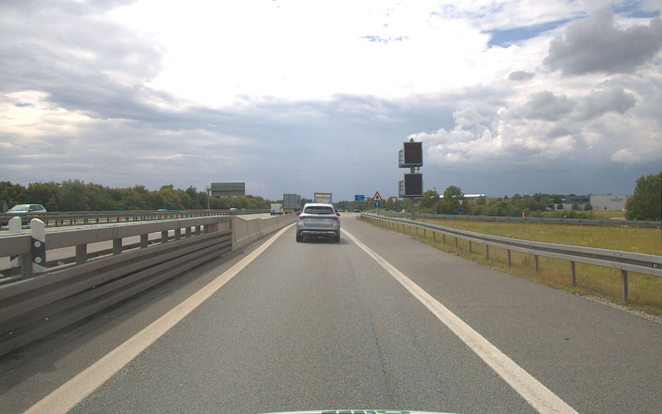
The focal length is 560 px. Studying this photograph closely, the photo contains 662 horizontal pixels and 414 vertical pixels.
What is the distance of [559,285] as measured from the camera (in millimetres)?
11034

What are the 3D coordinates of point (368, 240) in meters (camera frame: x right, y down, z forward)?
(1.47, 1.58, 25.19)

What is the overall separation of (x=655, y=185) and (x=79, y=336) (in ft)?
225

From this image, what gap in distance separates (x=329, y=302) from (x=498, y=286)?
12.5ft

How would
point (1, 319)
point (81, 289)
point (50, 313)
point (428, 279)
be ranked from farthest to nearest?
point (428, 279) → point (81, 289) → point (50, 313) → point (1, 319)

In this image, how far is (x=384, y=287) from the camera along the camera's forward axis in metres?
10.6

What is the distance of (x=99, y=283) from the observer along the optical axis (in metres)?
7.33

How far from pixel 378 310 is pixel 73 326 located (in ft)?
13.5

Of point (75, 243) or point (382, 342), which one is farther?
point (75, 243)

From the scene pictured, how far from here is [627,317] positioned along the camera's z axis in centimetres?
770

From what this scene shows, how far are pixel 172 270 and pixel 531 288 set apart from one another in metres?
6.97

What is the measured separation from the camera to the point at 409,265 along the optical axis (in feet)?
48.7

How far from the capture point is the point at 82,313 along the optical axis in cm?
687

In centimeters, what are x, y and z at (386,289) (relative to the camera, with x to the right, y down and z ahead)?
(93, 151, 1025)

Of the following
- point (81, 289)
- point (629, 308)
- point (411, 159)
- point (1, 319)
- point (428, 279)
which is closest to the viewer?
point (1, 319)

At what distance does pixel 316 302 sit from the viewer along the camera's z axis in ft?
29.3

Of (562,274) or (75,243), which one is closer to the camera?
(75,243)

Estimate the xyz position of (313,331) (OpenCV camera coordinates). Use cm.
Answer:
(-29, 154, 708)

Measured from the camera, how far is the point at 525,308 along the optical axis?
27.5ft

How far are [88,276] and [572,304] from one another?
7.12m

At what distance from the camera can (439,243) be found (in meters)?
23.4

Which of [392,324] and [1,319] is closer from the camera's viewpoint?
[1,319]

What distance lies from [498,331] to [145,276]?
5.71 meters
